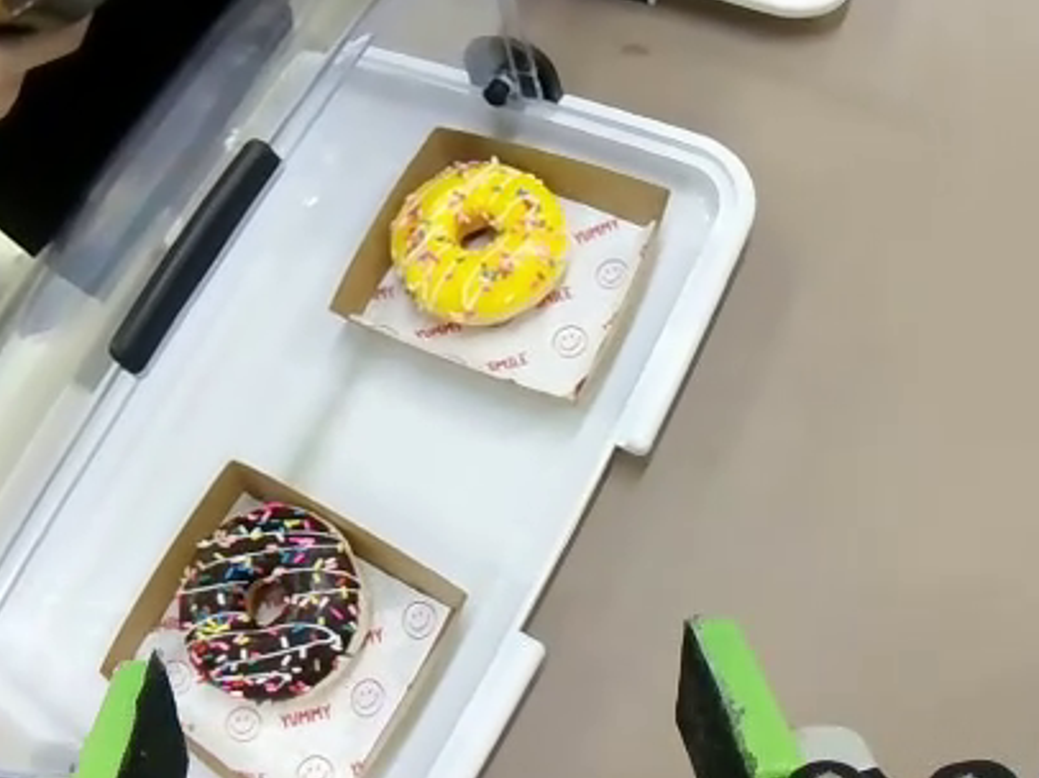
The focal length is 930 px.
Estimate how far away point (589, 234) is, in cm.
48.4
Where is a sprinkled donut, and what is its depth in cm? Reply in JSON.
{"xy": [272, 556], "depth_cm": 42.3}
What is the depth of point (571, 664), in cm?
41.4
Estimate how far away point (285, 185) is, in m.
0.558
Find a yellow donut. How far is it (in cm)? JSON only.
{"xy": [484, 285], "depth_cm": 46.1}
